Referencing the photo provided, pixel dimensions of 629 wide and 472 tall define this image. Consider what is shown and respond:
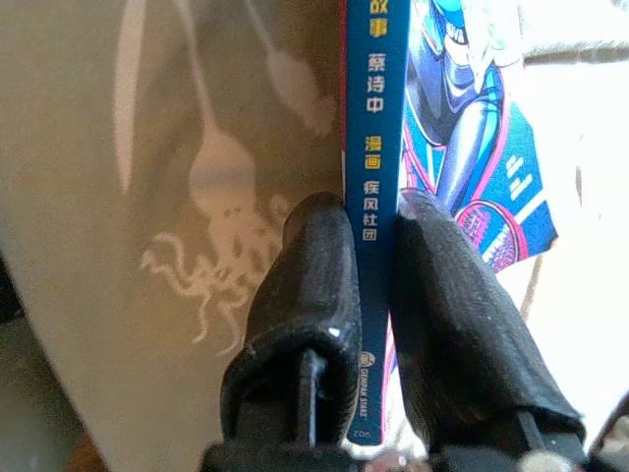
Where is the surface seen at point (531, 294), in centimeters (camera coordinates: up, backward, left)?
(-2.9, -18.7, -10.4)

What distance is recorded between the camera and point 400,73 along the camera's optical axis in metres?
0.068

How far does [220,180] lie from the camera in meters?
0.110

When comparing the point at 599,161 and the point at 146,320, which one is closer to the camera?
the point at 146,320

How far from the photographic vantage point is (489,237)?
0.535ft

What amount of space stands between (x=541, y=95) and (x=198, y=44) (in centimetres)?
13.7

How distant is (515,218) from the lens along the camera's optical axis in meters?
0.166

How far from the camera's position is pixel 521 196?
6.45 inches

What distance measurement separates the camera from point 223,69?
100 mm

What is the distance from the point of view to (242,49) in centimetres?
9.8

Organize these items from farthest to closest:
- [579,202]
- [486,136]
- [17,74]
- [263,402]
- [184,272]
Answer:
[579,202] > [486,136] > [184,272] > [17,74] > [263,402]

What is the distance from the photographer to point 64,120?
9.7 cm

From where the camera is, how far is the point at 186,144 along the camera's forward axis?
105mm

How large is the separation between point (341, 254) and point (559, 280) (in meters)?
0.183

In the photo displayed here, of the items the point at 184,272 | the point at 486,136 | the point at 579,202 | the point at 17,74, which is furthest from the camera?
the point at 579,202

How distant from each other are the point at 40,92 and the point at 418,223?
9.2 cm

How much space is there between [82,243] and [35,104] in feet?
0.124

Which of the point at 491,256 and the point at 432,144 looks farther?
the point at 491,256

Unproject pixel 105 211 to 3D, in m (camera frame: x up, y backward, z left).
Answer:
(0.006, -0.109, 0.058)

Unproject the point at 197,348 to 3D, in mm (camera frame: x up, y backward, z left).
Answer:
(-37, -125, 37)

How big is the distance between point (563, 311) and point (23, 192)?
245mm

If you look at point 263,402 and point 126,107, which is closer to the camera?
point 263,402

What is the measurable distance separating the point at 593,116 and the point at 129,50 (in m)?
0.205
